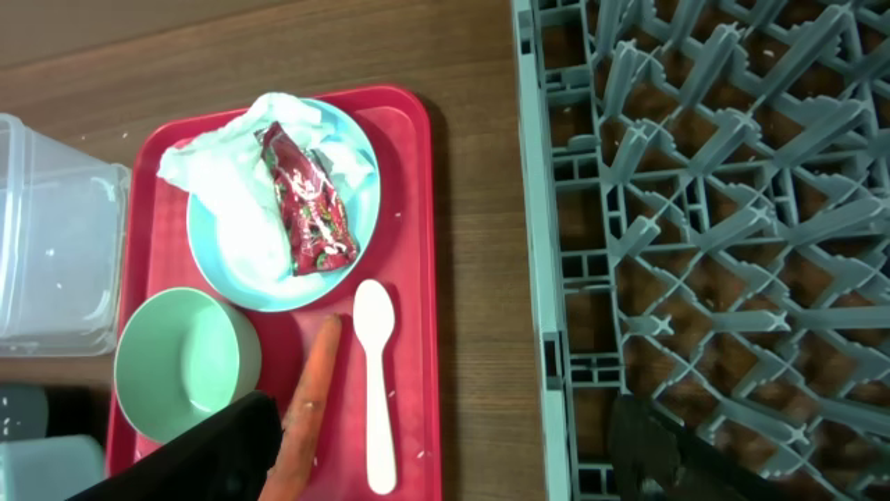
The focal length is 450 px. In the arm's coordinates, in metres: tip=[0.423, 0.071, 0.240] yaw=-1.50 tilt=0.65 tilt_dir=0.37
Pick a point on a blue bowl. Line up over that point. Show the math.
Blue bowl: at (288, 294)
Going straight down, the gripper lands at: (514, 358)
Error right in the picture ≈ -0.186 m
Error up in the picture ≈ 0.049 m
Picture right, in the arm's axes = (cos(yaw), sin(yaw)) = (cos(-1.50), sin(-1.50)) = (0.071, -0.997)
Picture up, in the arm's axes = (-sin(yaw), cos(yaw)) = (0.997, 0.071)
Move = error right × picture right + error up × picture up = -0.186 × (0.071, -0.997) + 0.049 × (0.997, 0.071) = (0.036, 0.189) m
New position = tip + move = (0.423, 0.071) + (0.036, 0.189) = (0.459, 0.260) m
Distance to move = √(0.036² + 0.189²) = 0.192 m
Lined up before the move (within 0.02 m)? 0.192 ≥ 0.02, so no
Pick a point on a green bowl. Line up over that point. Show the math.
Green bowl: at (187, 361)
Going straight down, the gripper lands at: (514, 358)
Error right in the picture ≈ -0.288 m
Error up in the picture ≈ -0.009 m
Picture right, in the arm's axes = (cos(yaw), sin(yaw)) = (cos(-1.50), sin(-1.50)) = (0.071, -0.997)
Picture up, in the arm's axes = (-sin(yaw), cos(yaw)) = (0.997, 0.071)
Move = error right × picture right + error up × picture up = -0.288 × (0.071, -0.997) + (-0.009) × (0.997, 0.071) = (-0.029, 0.286) m
New position = tip + move = (0.423, 0.071) + (-0.029, 0.286) = (0.394, 0.357) m
Distance to move = √((-0.029)² + 0.286²) = 0.287 m
Lined up before the move (within 0.02 m)? 0.287 ≥ 0.02, so no
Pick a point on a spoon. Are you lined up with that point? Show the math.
Spoon: at (371, 311)
Going straight down, the gripper lands at: (514, 358)
Error right in the picture ≈ -0.110 m
Error up in the picture ≈ 0.035 m
Picture right, in the arm's axes = (cos(yaw), sin(yaw)) = (cos(-1.50), sin(-1.50)) = (0.071, -0.997)
Picture up, in the arm's axes = (-sin(yaw), cos(yaw)) = (0.997, 0.071)
Move = error right × picture right + error up × picture up = -0.110 × (0.071, -0.997) + 0.035 × (0.997, 0.071) = (0.027, 0.112) m
New position = tip + move = (0.423, 0.071) + (0.027, 0.112) = (0.450, 0.183) m
Distance to move = √(0.027² + 0.112²) = 0.115 m
Lined up (within 0.02 m)? 0.115 ≥ 0.02, so no
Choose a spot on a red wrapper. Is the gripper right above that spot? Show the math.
Red wrapper: at (310, 203)
Going straight down, the gripper lands at: (514, 358)
Error right in the picture ≈ -0.162 m
Error up in the picture ≈ 0.122 m
Picture right, in the arm's axes = (cos(yaw), sin(yaw)) = (cos(-1.50), sin(-1.50)) = (0.071, -0.997)
Picture up, in the arm's axes = (-sin(yaw), cos(yaw)) = (0.997, 0.071)
Move = error right × picture right + error up × picture up = -0.162 × (0.071, -0.997) + 0.122 × (0.997, 0.071) = (0.110, 0.170) m
New position = tip + move = (0.423, 0.071) + (0.110, 0.170) = (0.533, 0.241) m
Distance to move = √(0.110² + 0.170²) = 0.202 m
Lined up (within 0.02 m)? 0.202 ≥ 0.02, so no
